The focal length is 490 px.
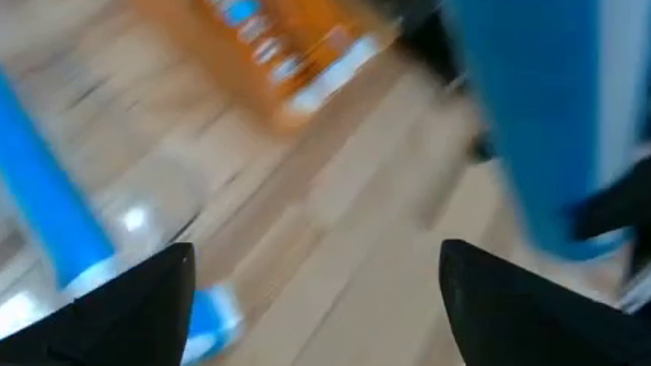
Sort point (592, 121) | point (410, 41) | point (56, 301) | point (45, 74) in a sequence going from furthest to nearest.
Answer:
1. point (410, 41)
2. point (45, 74)
3. point (56, 301)
4. point (592, 121)

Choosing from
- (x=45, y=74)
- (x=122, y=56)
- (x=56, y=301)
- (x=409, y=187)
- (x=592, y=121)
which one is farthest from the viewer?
(x=409, y=187)

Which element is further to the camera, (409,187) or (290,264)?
(409,187)

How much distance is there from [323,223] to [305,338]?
113mm

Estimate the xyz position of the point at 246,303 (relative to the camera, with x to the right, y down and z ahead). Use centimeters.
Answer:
(-6.9, 10.5, 42.0)

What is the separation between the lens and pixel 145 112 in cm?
45.7

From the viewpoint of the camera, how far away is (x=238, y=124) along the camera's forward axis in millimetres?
496

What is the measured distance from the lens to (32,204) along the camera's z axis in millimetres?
335

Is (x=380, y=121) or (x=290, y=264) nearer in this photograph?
(x=290, y=264)

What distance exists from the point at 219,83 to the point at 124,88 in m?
0.09

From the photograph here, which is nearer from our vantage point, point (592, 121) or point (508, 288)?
point (508, 288)

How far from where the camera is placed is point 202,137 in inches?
18.55

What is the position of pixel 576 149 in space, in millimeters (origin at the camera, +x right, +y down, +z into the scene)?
(73, -10, 151)

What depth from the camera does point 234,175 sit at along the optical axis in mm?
468

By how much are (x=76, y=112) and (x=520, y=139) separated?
1.313 feet

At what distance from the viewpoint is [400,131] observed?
1.929 ft

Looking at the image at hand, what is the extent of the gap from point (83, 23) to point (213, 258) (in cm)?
27.3

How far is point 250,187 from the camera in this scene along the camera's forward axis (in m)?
0.47

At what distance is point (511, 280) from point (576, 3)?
63 mm

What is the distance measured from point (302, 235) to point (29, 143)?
250 millimetres

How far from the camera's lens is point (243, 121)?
50.0 cm

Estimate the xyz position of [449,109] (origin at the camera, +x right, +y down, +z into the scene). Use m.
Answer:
(0.157, -0.095, 0.644)

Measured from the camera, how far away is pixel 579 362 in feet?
0.22
